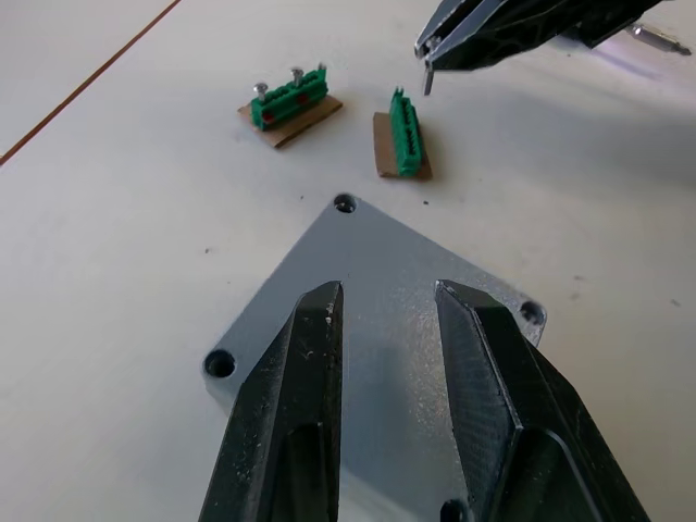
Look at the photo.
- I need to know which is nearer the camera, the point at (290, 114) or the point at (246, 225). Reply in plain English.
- Depth-wise, of the point at (290, 114) and the point at (246, 225), the nearer is the point at (246, 225).
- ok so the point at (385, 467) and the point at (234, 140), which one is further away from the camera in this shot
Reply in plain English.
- Seen from the camera, of the point at (385, 467) and the point at (234, 140) the further one is the point at (234, 140).
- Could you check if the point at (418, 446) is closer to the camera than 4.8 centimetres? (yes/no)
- No.
